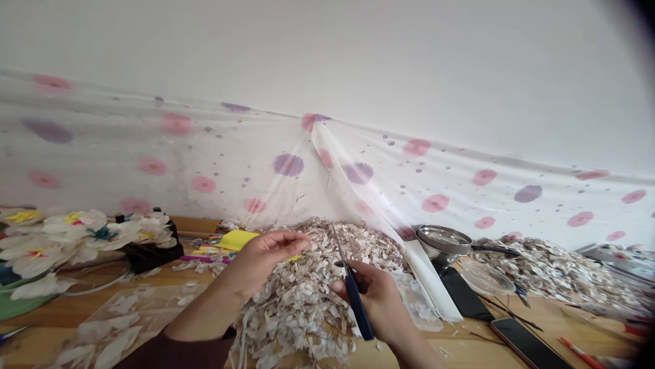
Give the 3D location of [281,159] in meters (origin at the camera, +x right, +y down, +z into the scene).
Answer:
(-0.139, -0.100, 0.505)

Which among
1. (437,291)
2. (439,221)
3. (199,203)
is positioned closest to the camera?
(437,291)

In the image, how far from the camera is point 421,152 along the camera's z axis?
1.675 feet

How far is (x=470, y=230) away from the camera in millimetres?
660

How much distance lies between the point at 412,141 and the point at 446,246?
17.51 inches

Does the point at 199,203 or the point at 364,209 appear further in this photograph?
the point at 199,203

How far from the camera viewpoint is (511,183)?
0.58 metres

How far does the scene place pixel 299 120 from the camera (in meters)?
0.46

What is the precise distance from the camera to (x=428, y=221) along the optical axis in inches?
24.56

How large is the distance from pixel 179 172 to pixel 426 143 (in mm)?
759

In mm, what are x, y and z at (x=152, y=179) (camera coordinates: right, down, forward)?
(-556, -20, 529)

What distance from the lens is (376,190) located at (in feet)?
1.84

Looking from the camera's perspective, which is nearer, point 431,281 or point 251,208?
point 431,281

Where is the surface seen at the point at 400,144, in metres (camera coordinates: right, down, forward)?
(0.217, -0.157, 0.498)

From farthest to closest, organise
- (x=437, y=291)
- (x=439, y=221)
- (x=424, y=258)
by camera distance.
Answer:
1. (x=439, y=221)
2. (x=424, y=258)
3. (x=437, y=291)

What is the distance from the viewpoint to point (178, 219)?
1.884 feet

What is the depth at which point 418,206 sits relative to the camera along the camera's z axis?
0.60 metres

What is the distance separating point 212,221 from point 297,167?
392mm

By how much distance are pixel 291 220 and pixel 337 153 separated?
0.36 metres

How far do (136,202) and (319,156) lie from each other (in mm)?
673

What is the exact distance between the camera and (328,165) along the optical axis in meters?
0.51

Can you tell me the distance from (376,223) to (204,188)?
0.57m

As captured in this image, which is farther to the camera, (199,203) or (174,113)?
(199,203)
